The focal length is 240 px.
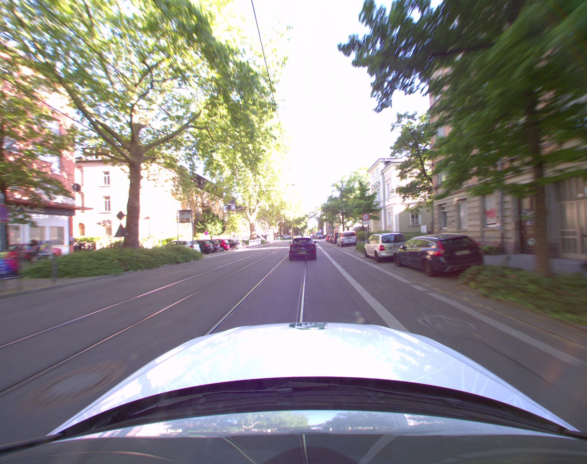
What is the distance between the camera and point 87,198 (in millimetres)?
35520

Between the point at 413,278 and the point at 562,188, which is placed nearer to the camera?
the point at 413,278

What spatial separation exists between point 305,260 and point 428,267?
7.28m

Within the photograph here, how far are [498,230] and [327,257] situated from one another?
9.92 meters

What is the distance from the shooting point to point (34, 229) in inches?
814

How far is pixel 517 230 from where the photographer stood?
11.7 m

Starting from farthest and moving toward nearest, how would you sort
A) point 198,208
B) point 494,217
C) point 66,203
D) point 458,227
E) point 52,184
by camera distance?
point 198,208 → point 66,203 → point 52,184 → point 458,227 → point 494,217

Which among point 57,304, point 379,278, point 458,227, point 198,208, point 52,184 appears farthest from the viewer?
point 198,208

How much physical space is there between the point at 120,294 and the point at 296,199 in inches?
2690

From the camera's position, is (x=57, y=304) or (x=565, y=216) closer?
(x=57, y=304)

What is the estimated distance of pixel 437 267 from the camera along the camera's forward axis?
26.3 ft

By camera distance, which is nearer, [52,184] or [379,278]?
[379,278]

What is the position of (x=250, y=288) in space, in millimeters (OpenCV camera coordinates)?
(-1251, 1660, 7101)

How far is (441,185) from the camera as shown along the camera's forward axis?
7939 millimetres

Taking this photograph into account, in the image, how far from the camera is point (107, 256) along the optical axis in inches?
465

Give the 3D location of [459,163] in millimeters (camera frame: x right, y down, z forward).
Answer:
(4376, -1769, 5986)

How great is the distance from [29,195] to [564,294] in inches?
1029

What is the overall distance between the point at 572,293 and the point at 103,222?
147ft

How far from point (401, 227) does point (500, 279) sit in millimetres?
24722

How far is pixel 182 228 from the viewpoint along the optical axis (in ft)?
140

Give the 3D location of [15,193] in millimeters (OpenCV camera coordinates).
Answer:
(-21261, -2884, 19340)

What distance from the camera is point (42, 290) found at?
8123 mm

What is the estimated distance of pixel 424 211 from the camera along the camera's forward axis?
28.4m
